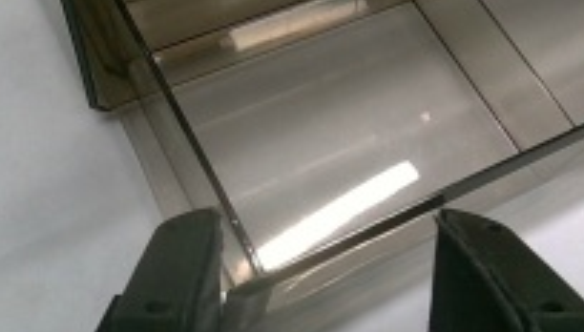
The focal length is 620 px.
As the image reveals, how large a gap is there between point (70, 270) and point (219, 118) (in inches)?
1.82

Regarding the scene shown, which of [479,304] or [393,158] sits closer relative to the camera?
[479,304]

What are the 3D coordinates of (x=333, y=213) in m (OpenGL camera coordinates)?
(0.009, -0.010, -0.134)

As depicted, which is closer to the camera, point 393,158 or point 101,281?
point 101,281

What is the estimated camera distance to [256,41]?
0.15 meters

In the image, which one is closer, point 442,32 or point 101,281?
point 101,281

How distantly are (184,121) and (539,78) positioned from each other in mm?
89

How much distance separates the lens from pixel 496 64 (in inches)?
6.25

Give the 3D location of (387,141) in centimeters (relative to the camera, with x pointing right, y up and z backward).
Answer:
(2.2, 0.5, -14.4)

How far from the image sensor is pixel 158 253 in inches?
3.27

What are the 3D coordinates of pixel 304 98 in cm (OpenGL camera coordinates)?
(0.3, 1.5, -14.6)

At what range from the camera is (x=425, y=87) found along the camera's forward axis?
0.15 meters

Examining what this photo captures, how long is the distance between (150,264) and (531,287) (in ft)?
0.16

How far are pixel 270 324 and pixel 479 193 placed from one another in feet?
0.17

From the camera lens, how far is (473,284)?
8.2cm

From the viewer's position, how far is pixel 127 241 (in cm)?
12.5

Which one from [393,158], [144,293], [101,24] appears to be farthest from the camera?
[393,158]

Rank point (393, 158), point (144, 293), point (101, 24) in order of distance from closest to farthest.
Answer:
point (144, 293) → point (101, 24) → point (393, 158)

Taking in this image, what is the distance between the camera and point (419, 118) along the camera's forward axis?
14.8 cm

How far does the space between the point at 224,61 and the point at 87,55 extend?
37mm

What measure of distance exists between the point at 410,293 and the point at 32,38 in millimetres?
102

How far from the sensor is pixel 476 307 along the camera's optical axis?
0.08 metres

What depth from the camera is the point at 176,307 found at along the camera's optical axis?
0.230 feet
